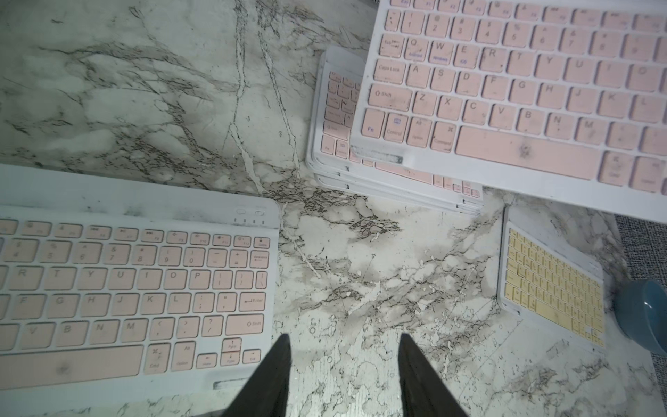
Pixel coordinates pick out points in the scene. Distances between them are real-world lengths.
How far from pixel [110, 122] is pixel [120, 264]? 4.3 inches.
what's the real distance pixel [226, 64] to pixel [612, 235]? 28.7 inches.
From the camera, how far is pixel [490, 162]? 6.7 inches.
